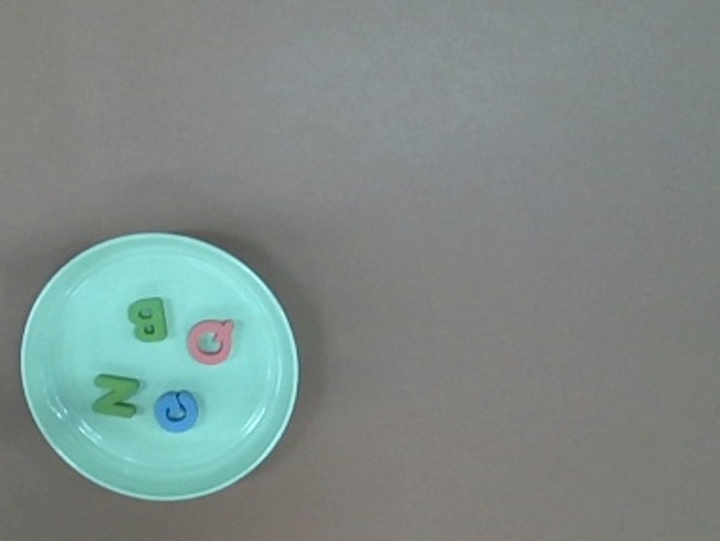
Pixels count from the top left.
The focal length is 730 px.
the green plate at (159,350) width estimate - 197 mm
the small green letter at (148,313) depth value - 532 mm
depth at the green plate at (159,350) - 540 mm
